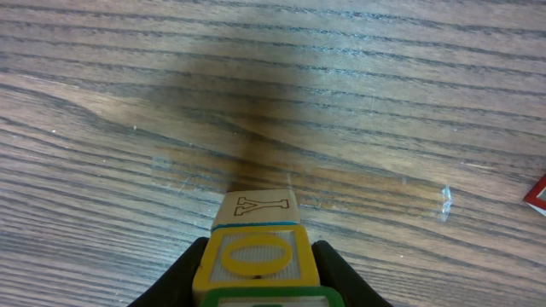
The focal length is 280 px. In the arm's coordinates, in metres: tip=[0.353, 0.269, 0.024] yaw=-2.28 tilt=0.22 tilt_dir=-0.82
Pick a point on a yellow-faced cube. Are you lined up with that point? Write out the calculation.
Yellow-faced cube: at (257, 256)
Where the gripper would land: (269, 217)
Gap right in the image: about -0.003 m
Gap up in the image: about 0.012 m (measured in the arm's xy plane; from this camera angle, the point appears below the landing spot)
Image right, in the arm's axes = (cos(yaw), sin(yaw)) = (cos(-2.28), sin(-2.28)) = (-0.651, -0.759)
Image up, in the arm's axes = (-sin(yaw), cos(yaw)) = (0.759, -0.651)
Move = gap right * image right + gap up * image up = -0.003 * (-0.651, -0.759) + 0.012 * (0.759, -0.651) = (0.011, -0.006) m
Target = tip + move = (0.353, 0.269) + (0.011, -0.006) = (0.364, 0.263) m
Distance to move = sqrt(0.011^2 + (-0.006)^2) = 0.013 m
Lined up (within 0.02 m)? 0.013 < 0.02, so yes
